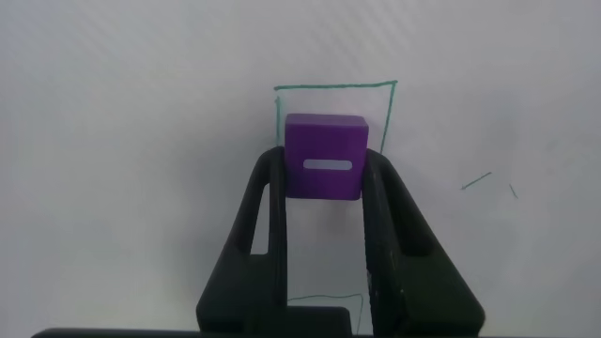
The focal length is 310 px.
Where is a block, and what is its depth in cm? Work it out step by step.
Position in the image: (326, 137)
Opposite edges: (284, 155), (364, 158)
Size in the image = sqrt((364 - 284)^2 + (158 - 155)^2) = 80 px
Physical size: about 2.9 cm
Depth = focal length * physical size / size in the image = 310 * 2.9 / 80 = 11.2 cm
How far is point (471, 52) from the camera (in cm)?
11.2
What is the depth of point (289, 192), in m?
0.118
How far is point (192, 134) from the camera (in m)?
0.124
